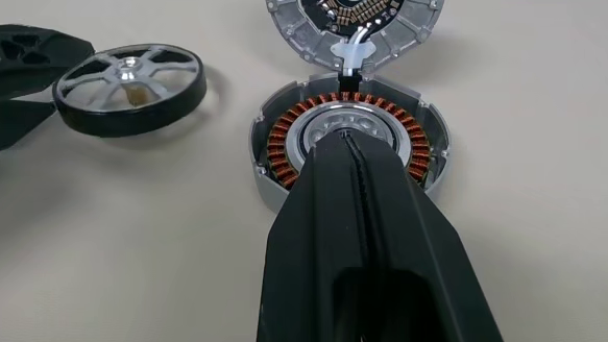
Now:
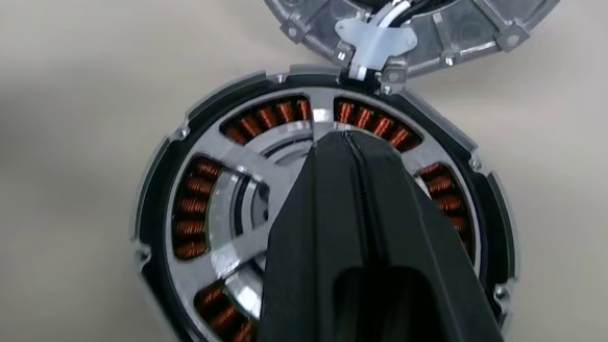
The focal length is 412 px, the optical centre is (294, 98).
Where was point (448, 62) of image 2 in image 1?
[395, 55]
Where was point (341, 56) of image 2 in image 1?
[337, 65]
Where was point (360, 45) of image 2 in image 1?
[346, 56]
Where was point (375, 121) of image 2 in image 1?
[363, 97]
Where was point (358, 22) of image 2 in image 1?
[342, 44]
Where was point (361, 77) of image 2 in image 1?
[350, 74]
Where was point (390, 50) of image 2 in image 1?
[363, 56]
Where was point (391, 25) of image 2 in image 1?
[360, 42]
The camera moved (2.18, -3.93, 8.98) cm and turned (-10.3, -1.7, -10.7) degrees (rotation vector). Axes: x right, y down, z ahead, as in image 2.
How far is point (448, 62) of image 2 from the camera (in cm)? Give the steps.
In image 1: (395, 55)
Lens distortion: small
Without the rotation = (395, 55) rotated by (10.3, 1.7, 10.7) degrees = (425, -1)
Disparity in y = -1 - 62 = -63 px
Pixels from centre = -1 - 98 = -99 px
Depth = (focal length · move down - pixels from centre · move ahead) / disparity = (412 · (-3.93) - (-99) · 8.98) / (-63) = (-1619.16 - (-889.02)) / (-63) = -730.14 / (-63) = 11.6 cm
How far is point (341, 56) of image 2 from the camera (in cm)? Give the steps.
In image 1: (337, 65)
Lens distortion: small
Without the rotation = (337, 65) rotated by (10.3, 1.7, 10.7) degrees = (363, -1)
Disparity in y = -1 - 56 = -57 px
Pixels from centre = -1 - 98 = -99 px
Depth = (focal length · move down - pixels from centre · move ahead) / disparity = (412 · (-3.93) - (-99) · 8.98) / (-57) = (-1619.16 - (-889.02)) / (-57) = -730.14 / (-57) = 12.8 cm
